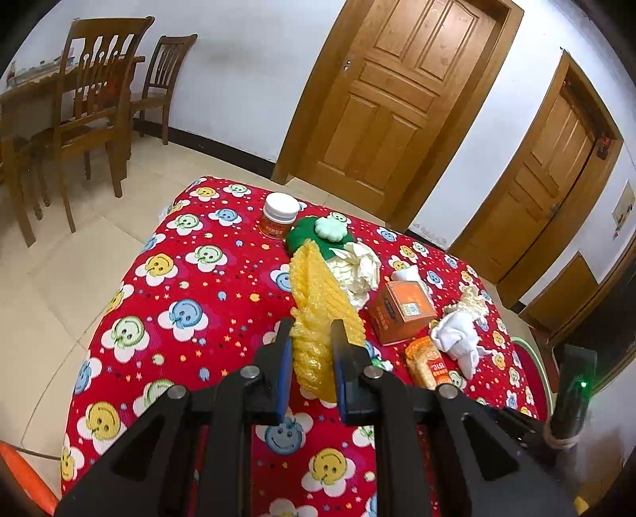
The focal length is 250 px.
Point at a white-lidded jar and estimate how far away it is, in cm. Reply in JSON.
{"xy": [281, 208], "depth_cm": 26.3}
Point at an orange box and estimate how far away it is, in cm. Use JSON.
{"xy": [400, 309], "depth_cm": 20.2}
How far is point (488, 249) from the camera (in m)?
1.698
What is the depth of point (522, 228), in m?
1.492
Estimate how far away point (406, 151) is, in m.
1.441
